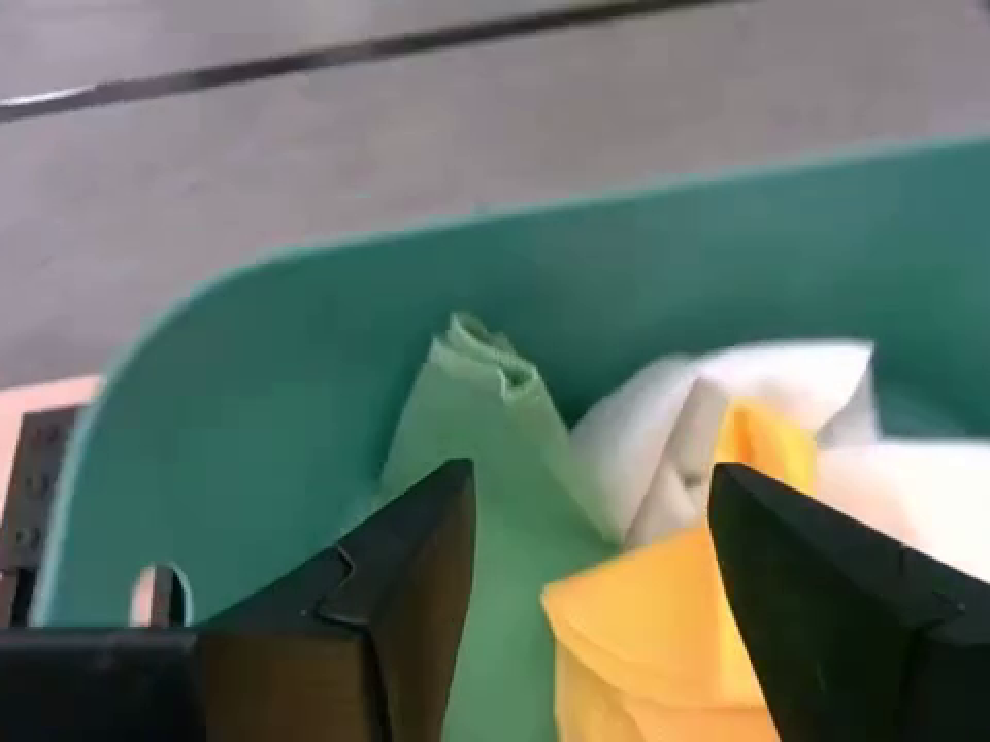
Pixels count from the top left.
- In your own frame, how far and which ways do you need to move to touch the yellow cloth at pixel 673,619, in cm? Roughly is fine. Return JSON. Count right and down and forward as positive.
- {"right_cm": 2, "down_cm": 5, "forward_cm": 3}
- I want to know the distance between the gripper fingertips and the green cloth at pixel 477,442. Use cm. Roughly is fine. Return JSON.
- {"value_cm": 9}
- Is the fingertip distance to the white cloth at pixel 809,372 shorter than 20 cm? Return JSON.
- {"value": true}
